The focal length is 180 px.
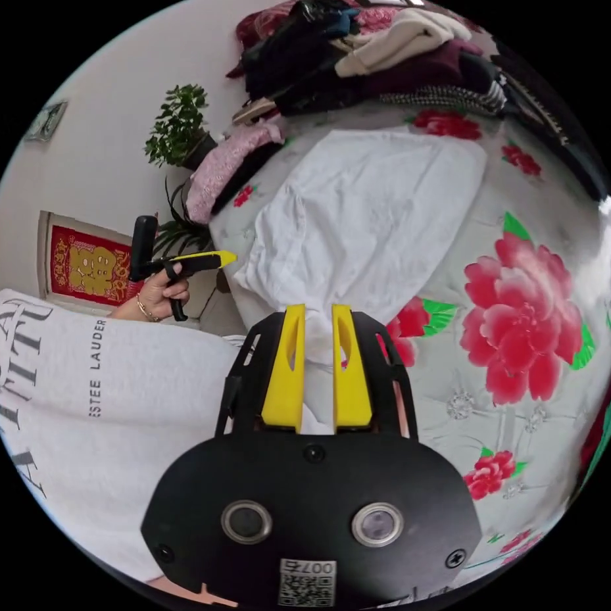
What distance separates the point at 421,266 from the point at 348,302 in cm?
9.3

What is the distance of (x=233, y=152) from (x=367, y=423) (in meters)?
0.572

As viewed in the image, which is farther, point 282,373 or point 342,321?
point 342,321

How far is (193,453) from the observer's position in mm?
40

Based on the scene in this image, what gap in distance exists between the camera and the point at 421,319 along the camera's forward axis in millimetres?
167

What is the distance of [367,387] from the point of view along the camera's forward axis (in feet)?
0.217

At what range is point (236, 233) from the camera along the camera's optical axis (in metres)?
0.392

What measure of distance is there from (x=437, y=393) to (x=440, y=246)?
15.4cm

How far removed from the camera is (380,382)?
0.067 meters

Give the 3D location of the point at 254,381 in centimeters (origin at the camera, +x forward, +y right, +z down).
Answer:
(7.1, -2.1, 3.1)

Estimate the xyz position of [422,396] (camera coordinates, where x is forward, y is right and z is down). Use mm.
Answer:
(150, 118, 91)

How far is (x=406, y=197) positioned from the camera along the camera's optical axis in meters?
0.187

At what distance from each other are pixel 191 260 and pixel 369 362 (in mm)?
279

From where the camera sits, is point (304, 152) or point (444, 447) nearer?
point (444, 447)

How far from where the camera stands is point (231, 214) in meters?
0.428

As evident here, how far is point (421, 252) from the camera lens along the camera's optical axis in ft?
0.577

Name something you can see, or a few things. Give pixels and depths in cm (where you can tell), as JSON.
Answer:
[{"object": "white garment", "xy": [366, 218], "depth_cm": 21.2}, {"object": "potted plant", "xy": [178, 123]}]

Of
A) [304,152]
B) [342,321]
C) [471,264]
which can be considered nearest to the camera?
[342,321]
